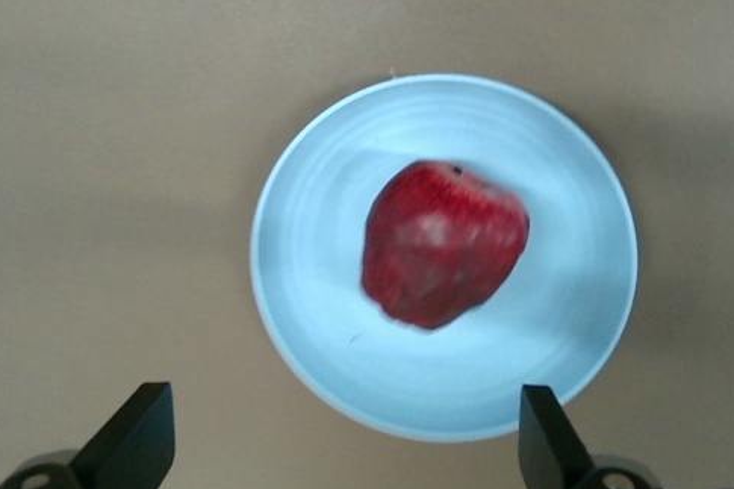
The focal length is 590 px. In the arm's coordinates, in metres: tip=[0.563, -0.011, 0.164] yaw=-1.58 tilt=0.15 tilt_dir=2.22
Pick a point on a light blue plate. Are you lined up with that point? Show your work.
Light blue plate: pixel (447, 383)
Going straight down, the gripper lands at: (389, 290)
Gap right in the image ≈ 0.026 m
Gap up in the image ≈ -0.075 m
Image right, in the arm's axes = (cos(yaw), sin(yaw)) = (cos(-1.58), sin(-1.58)) = (-0.009, -1.000)
Image up, in the arm's axes = (-sin(yaw), cos(yaw)) = (1.000, -0.009)
Move = gap right · image right + gap up · image up = 0.026 · (-0.009, -1.000) + (-0.075) · (1.000, -0.009) = (-0.075, -0.025) m
Target = tip + move = (0.563, -0.011) + (-0.075, -0.025) = (0.488, -0.036) m
Distance to move = √((-0.075)² + (-0.025)²) = 0.079 m
Lined up (within 0.02 m)? 0.079 ≥ 0.02, so no
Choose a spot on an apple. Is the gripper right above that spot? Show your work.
Apple: pixel (447, 232)
Going straight down, the gripper lands at: (389, 290)
Gap right in the image ≈ 0.027 m
Gap up in the image ≈ 0.030 m
Image right, in the arm's axes = (cos(yaw), sin(yaw)) = (cos(-1.58), sin(-1.58)) = (-0.009, -1.000)
Image up, in the arm's axes = (-sin(yaw), cos(yaw)) = (1.000, -0.009)
Move = gap right · image right + gap up · image up = 0.027 · (-0.009, -1.000) + 0.030 · (1.000, -0.009) = (0.030, -0.027) m
Target = tip + move = (0.563, -0.011) + (0.030, -0.027) = (0.593, -0.038) m
Distance to move = √(0.030² + (-0.027)²) = 0.040 m
Lined up (within 0.02 m)? 0.040 ≥ 0.02, so no
